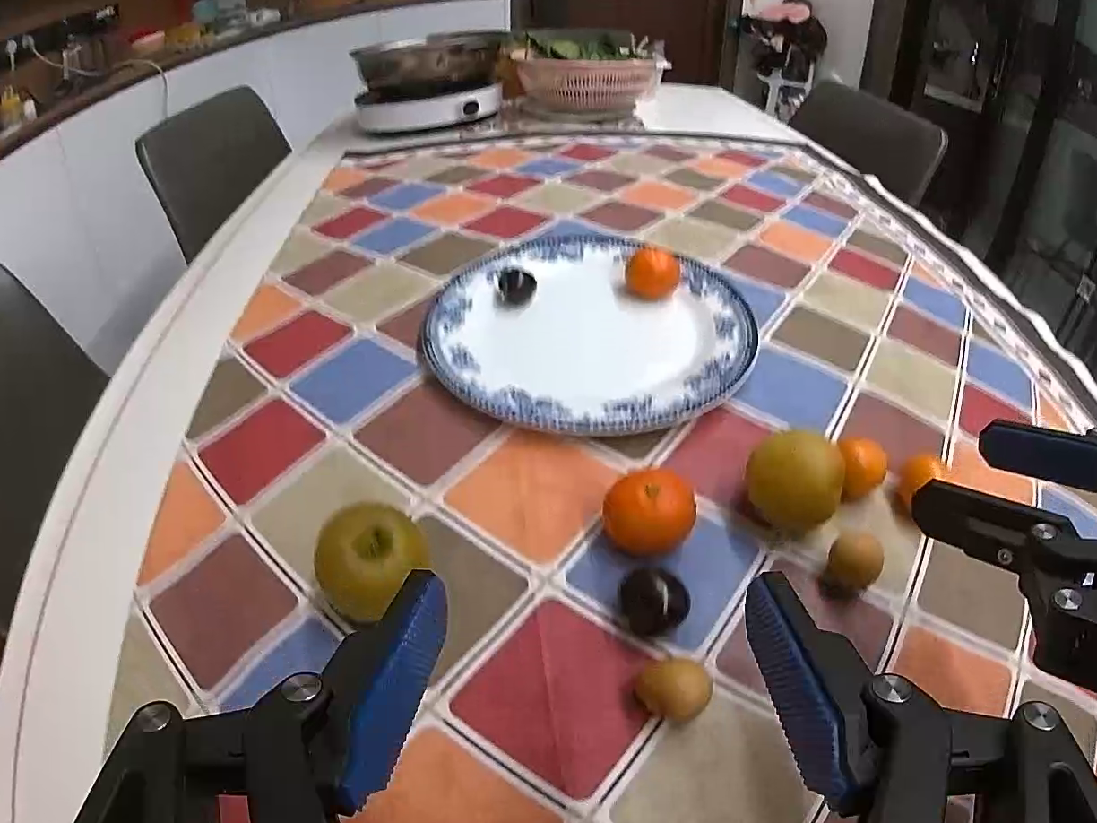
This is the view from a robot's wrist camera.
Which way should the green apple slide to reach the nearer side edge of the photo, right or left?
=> left
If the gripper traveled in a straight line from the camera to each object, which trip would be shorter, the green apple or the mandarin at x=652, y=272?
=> the green apple
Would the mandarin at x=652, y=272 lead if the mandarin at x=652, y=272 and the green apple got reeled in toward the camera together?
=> no
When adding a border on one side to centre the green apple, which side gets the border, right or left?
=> left
